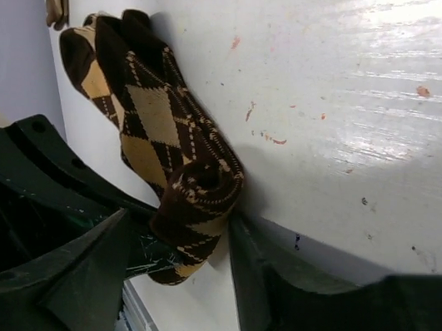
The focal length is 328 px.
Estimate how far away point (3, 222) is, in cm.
17.0
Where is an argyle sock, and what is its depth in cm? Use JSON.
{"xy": [167, 131], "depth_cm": 16.7}
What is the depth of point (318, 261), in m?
0.110
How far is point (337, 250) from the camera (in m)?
0.102
